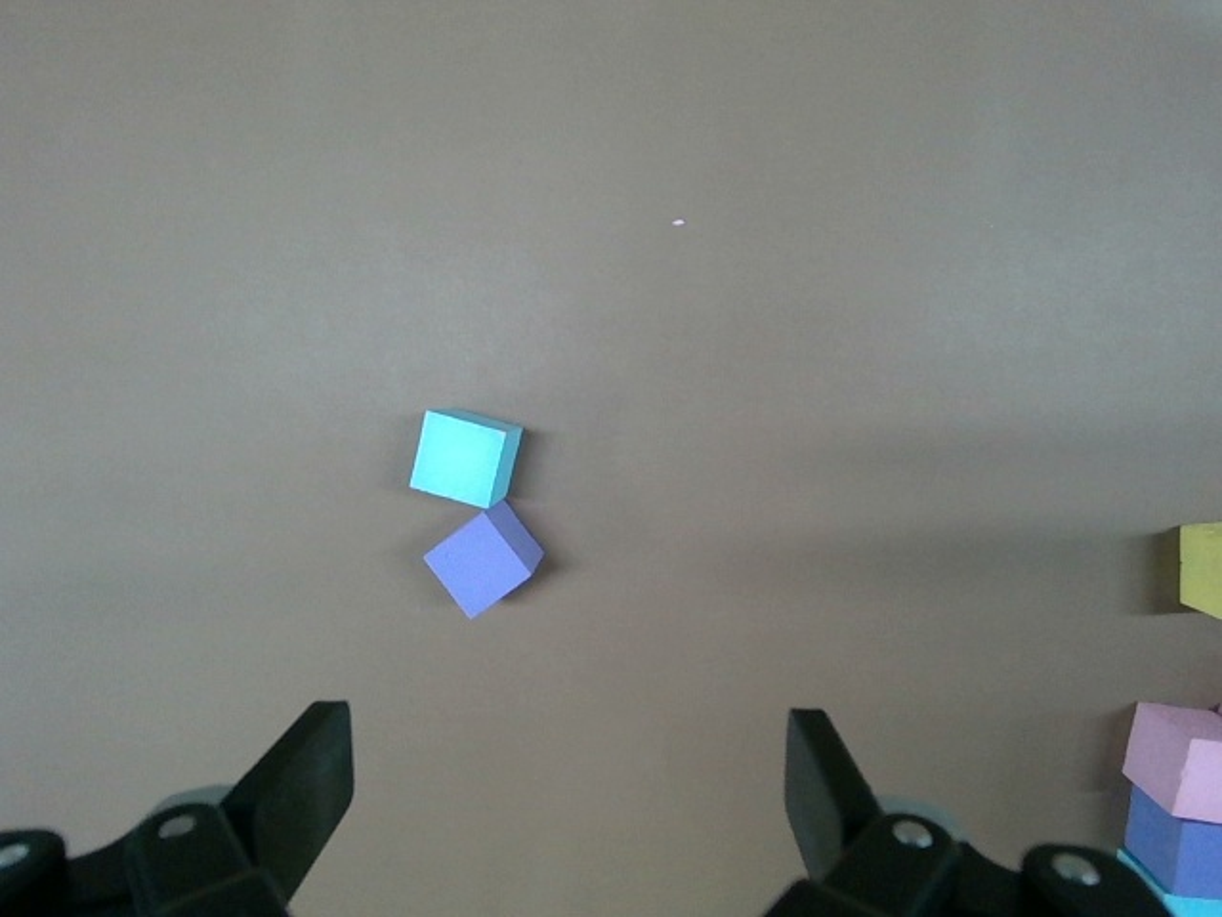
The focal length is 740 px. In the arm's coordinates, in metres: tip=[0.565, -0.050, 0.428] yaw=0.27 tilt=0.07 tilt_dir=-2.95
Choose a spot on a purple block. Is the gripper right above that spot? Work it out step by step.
Purple block: pixel (489, 554)
Spot straight below the gripper: (642, 499)
Offset right in the image: about -0.112 m
Offset up in the image: about -0.032 m
Image right, in the arm's axes = (cos(yaw), sin(yaw)) = (cos(0.27), sin(0.27)) = (0.964, 0.267)
Image up, in the arm's axes = (-sin(yaw), cos(yaw)) = (-0.267, 0.964)
Move = offset right * image right + offset up * image up = -0.112 * (0.964, 0.267) + (-0.032) * (-0.267, 0.964) = (-0.099, -0.061) m
Target = tip + move = (0.565, -0.050) + (-0.099, -0.061) = (0.466, -0.111) m
Distance to move = sqrt((-0.099)^2 + (-0.061)^2) = 0.116 m
Lined up (within 0.02 m)? 0.116 >= 0.02, so no
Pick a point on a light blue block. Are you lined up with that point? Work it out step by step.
Light blue block: pixel (468, 449)
Spot straight below the gripper: (642, 499)
Offset right in the image: about -0.125 m
Offset up in the image: about 0.045 m
Image right, in the arm's axes = (cos(yaw), sin(yaw)) = (cos(0.27), sin(0.27)) = (0.964, 0.267)
Image up, in the arm's axes = (-sin(yaw), cos(yaw)) = (-0.267, 0.964)
Move = offset right * image right + offset up * image up = -0.125 * (0.964, 0.267) + 0.045 * (-0.267, 0.964) = (-0.133, 0.010) m
Target = tip + move = (0.565, -0.050) + (-0.133, 0.010) = (0.432, -0.040) m
Distance to move = sqrt((-0.133)^2 + 0.010^2) = 0.133 m
Lined up (within 0.02 m)? 0.133 >= 0.02, so no
